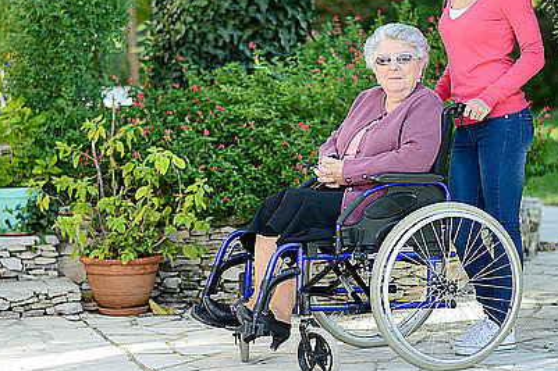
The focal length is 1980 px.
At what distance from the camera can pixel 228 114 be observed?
965 centimetres

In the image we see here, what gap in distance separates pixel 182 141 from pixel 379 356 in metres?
2.47

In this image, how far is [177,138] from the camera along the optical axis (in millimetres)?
9499

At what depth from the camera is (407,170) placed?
22.4 feet

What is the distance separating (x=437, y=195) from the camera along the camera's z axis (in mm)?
6841

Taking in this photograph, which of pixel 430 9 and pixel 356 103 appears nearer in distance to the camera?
pixel 356 103

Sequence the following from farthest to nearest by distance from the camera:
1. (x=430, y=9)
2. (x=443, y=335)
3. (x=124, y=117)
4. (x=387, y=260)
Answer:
(x=430, y=9)
(x=124, y=117)
(x=443, y=335)
(x=387, y=260)

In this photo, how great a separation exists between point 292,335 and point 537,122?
119 inches

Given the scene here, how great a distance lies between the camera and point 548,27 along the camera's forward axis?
25.8 m

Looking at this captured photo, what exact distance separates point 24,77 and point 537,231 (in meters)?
3.32

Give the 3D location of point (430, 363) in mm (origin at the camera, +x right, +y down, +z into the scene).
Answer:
(510, 598, 6656)

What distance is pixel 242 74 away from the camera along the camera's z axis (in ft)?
34.2

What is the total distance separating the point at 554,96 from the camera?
1096 inches

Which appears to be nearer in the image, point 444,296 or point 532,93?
point 444,296

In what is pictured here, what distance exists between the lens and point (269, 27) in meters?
11.7

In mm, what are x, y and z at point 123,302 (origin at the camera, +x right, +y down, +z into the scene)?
(-707, 530, 8973)

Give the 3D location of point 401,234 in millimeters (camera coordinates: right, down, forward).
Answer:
(399, 159, 6444)

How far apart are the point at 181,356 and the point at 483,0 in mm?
1755

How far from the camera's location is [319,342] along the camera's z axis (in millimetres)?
6553

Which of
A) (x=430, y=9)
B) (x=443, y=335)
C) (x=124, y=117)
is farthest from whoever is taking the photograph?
(x=430, y=9)

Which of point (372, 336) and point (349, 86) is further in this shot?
point (349, 86)

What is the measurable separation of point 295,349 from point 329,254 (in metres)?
0.98

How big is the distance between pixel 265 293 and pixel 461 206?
2.37ft
